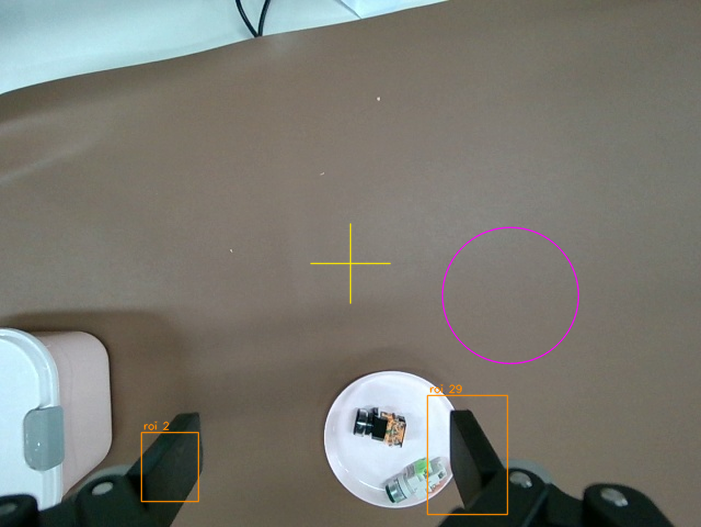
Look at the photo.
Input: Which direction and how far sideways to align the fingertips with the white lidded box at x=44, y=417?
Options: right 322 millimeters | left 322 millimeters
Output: left 322 millimeters
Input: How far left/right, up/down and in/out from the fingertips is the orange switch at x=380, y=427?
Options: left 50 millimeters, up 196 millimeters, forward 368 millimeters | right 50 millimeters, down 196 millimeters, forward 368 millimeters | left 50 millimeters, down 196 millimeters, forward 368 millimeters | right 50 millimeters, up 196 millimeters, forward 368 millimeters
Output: right 50 millimeters, down 196 millimeters, forward 368 millimeters
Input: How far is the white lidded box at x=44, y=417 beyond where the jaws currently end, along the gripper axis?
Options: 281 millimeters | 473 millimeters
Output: 281 millimeters
